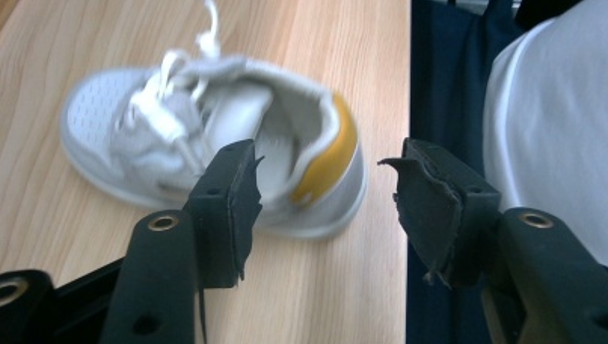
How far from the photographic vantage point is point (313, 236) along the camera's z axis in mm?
169

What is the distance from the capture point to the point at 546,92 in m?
0.20

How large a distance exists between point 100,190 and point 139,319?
0.16 m

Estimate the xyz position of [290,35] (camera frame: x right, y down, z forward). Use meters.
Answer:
(-0.009, -0.095, 0.226)

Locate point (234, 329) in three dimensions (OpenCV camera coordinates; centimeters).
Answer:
(-3.3, 7.6, 15.7)

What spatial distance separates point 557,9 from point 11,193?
0.42 meters

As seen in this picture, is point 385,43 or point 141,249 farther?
point 385,43

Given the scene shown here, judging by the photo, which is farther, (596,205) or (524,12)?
(524,12)

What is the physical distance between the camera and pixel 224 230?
78mm

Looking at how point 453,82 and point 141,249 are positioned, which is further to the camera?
point 453,82

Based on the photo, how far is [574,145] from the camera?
178 millimetres

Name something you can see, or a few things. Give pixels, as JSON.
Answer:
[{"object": "shoe", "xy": [234, 115]}]

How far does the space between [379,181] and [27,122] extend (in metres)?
0.22

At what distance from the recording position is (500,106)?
0.713 ft

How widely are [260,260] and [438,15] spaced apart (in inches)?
10.92

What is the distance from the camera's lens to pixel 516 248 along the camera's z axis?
2.58 inches

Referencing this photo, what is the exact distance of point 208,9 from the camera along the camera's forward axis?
0.24 m

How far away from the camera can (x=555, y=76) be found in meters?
0.20
